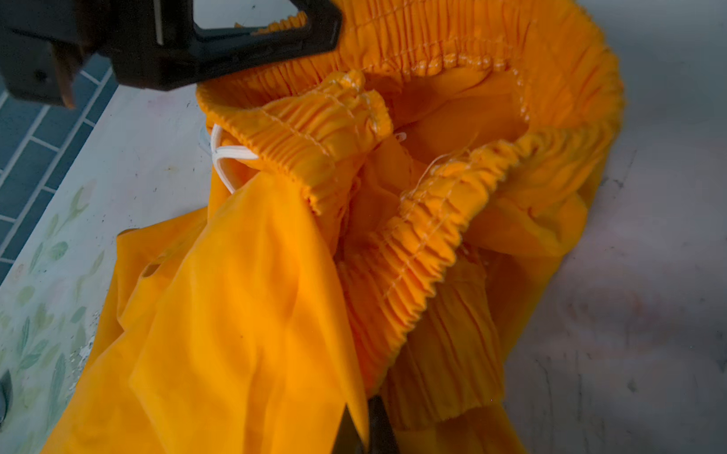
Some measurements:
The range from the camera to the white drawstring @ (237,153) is 12.9 centimeters.
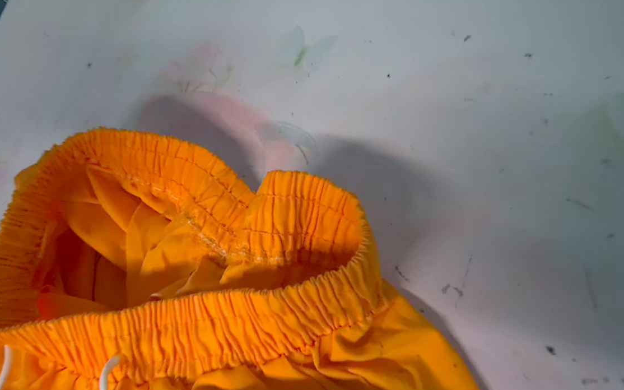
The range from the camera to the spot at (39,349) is 19.7 centimeters.
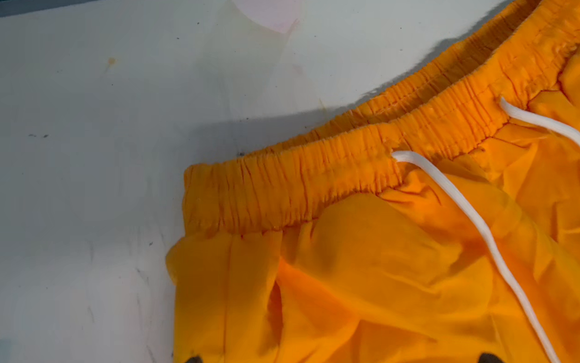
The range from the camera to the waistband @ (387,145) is 18.5 centimeters.
